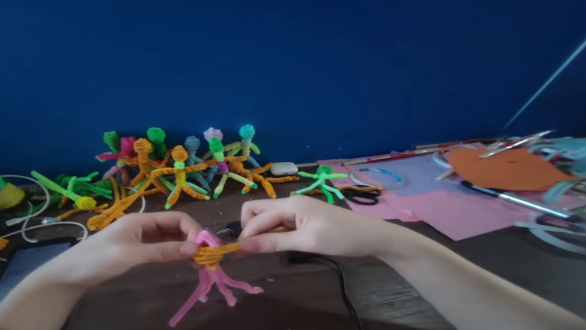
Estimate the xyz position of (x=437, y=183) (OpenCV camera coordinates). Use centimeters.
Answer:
(24.6, 5.0, 52.1)

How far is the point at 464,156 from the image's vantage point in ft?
1.90

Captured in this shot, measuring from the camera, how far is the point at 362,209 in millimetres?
430

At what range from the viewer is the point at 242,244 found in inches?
6.87

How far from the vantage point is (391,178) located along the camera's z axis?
0.52 m

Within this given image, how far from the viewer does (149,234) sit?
0.551 ft

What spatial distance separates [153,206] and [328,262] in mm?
295

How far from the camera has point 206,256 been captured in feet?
0.53

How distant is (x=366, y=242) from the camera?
17.9 cm

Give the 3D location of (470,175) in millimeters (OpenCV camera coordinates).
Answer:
(298, 31, 532)

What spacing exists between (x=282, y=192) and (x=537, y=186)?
0.41 m

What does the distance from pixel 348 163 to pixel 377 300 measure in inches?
14.21

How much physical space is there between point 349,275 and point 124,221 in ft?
0.87

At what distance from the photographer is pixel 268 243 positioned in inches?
6.99

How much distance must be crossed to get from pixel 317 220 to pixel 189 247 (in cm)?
9.8

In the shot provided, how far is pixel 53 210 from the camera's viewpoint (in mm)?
325

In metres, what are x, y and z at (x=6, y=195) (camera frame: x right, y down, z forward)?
(-0.449, 0.053, 0.292)
